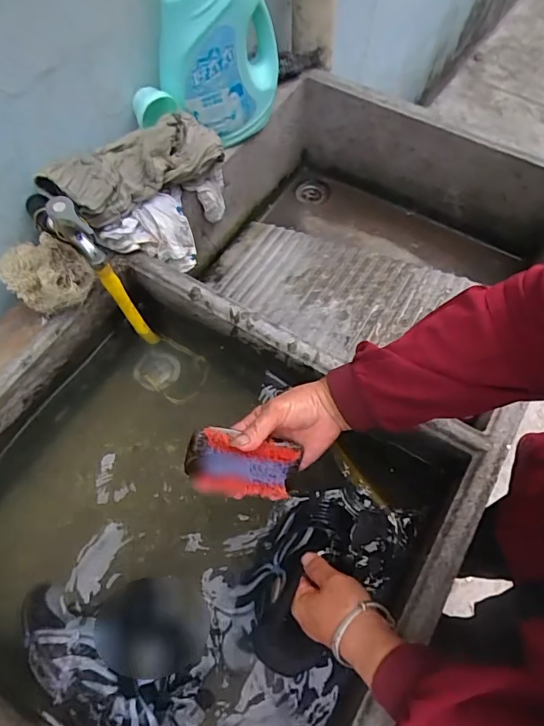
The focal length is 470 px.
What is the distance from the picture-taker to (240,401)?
656 millimetres

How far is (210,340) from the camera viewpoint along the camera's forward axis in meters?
0.656

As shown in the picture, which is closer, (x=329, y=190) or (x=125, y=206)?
(x=125, y=206)

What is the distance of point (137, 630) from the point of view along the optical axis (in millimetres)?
505

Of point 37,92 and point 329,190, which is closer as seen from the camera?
point 37,92

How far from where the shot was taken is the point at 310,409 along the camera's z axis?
0.459m

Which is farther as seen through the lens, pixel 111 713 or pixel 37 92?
pixel 37 92

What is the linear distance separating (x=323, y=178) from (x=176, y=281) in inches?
18.54

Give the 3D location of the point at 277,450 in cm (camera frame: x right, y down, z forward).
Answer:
(0.6, 8.5, 46.2)

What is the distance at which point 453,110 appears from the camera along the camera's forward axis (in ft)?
5.896

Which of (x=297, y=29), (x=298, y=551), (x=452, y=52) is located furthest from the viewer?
(x=452, y=52)

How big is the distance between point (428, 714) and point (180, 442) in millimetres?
426

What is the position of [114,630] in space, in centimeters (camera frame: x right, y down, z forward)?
(-16.7, 28.4, 50.0)

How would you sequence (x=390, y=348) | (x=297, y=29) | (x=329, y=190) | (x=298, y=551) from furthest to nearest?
(x=329, y=190)
(x=297, y=29)
(x=298, y=551)
(x=390, y=348)

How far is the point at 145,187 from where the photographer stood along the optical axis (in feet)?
1.964

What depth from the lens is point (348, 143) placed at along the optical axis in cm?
85.3

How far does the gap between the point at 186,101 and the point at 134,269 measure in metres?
0.234

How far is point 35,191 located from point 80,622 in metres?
0.487

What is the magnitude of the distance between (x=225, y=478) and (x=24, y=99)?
0.460 m

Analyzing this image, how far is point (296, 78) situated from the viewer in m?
0.795

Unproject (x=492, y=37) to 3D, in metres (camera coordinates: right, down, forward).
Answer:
(0.919, -1.357, 2.000)

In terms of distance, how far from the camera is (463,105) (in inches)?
72.18

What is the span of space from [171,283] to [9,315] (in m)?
0.201
